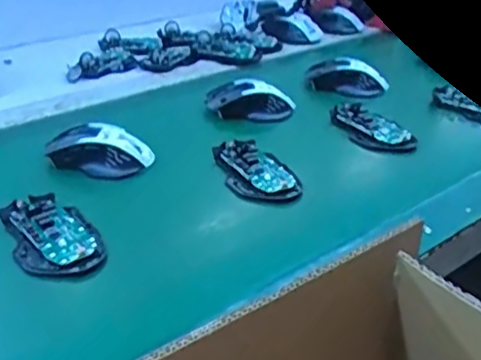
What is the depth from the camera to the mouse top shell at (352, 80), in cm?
82.8
